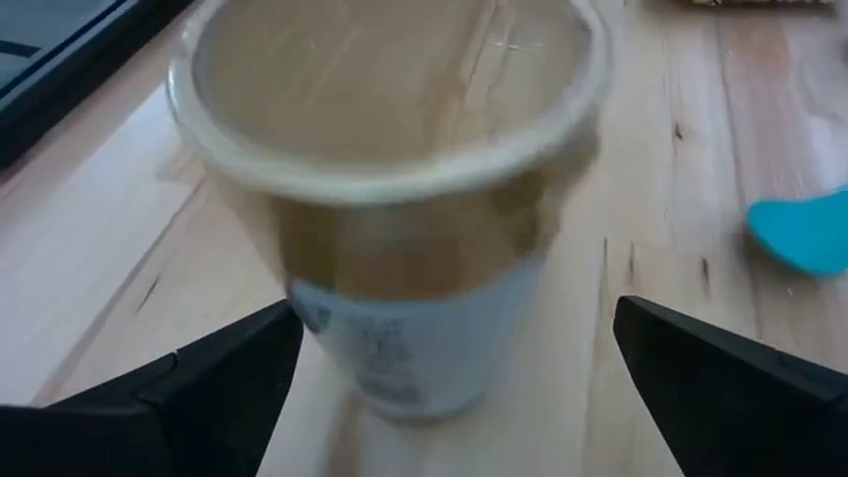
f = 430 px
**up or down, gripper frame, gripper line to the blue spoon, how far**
Up by 6 millimetres.

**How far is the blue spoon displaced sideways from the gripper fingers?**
Right by 132 millimetres.

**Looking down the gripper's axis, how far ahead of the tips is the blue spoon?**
58 millimetres.

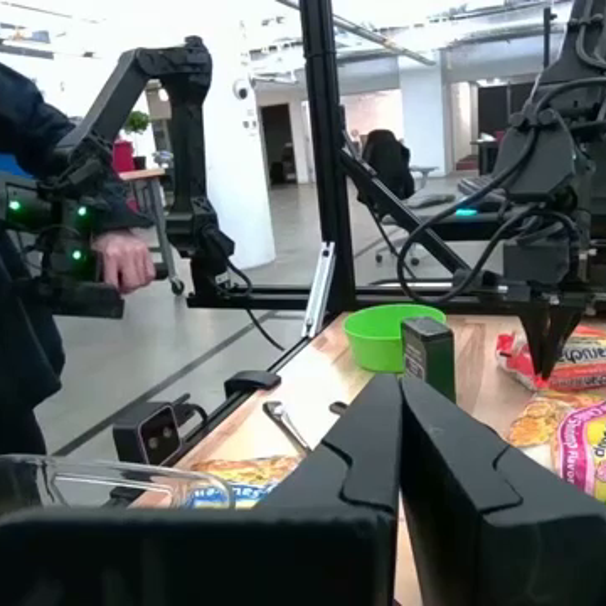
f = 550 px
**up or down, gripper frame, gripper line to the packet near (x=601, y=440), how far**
Down by 158 millimetres.

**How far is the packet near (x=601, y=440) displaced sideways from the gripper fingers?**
Right by 159 millimetres.

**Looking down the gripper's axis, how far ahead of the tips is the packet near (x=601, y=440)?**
218 millimetres.

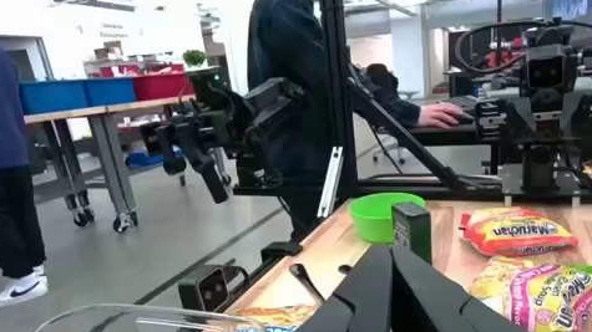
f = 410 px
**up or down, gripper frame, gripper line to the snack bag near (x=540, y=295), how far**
Down by 158 millimetres.

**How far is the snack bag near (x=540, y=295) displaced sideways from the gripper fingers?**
Right by 158 millimetres.

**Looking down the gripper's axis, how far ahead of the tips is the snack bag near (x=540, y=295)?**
214 millimetres.

